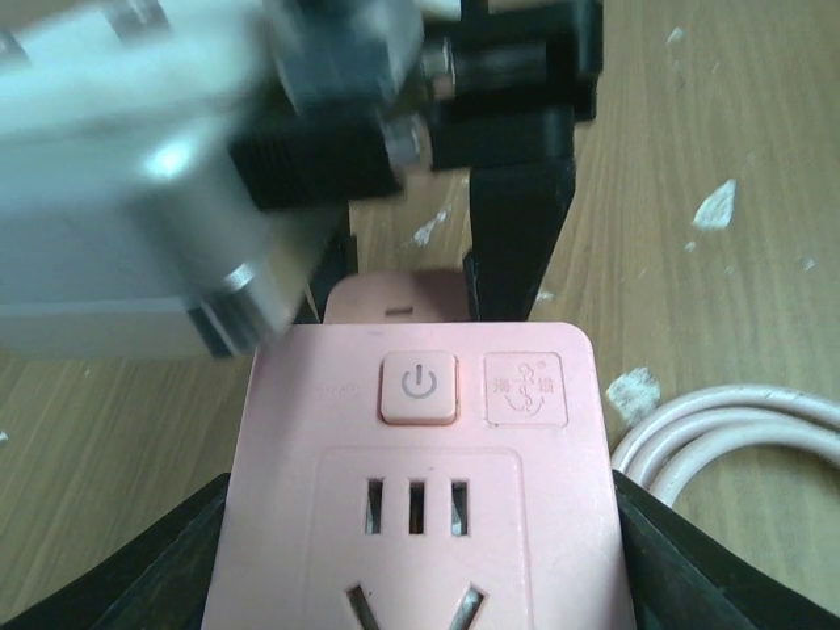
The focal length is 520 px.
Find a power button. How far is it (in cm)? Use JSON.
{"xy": [418, 379], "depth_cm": 8.3}
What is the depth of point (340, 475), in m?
0.08
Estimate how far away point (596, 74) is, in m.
0.09
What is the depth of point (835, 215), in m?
0.20
